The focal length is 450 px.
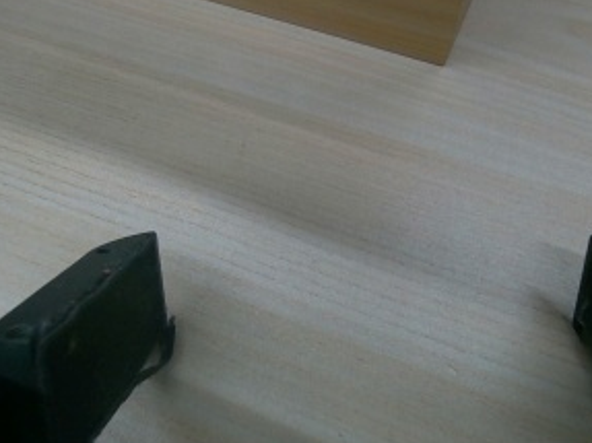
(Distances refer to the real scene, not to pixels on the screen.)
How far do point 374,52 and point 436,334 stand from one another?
8.8cm

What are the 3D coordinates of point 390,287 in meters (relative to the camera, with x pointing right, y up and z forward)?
(0.022, -0.015, 0.102)

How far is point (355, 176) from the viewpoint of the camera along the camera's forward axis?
117mm

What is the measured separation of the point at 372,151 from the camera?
0.120m

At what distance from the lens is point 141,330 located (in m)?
0.079

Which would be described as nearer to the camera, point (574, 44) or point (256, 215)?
point (256, 215)

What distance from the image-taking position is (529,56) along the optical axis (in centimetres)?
13.4

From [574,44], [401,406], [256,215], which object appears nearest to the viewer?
[401,406]

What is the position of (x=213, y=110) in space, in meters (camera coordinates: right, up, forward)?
(-0.023, 0.032, 0.130)

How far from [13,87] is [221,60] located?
0.062 metres

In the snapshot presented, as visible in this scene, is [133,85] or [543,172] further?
[133,85]

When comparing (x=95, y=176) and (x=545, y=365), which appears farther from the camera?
(x=95, y=176)

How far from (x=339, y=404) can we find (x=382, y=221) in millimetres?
44

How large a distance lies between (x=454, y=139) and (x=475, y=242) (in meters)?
0.031

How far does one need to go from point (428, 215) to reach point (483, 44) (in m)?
0.066

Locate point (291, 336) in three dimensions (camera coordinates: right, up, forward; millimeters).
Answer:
(-1, -25, 98)

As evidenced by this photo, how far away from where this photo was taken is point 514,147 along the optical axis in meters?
0.118

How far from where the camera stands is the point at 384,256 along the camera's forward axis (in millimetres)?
106

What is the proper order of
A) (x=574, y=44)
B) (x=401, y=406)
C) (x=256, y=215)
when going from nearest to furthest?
(x=401, y=406) < (x=256, y=215) < (x=574, y=44)

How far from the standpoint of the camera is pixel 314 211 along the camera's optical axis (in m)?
0.113

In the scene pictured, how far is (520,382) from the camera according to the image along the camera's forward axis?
0.090 metres

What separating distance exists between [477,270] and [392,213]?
0.024m

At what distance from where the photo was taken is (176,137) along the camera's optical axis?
4.97 inches
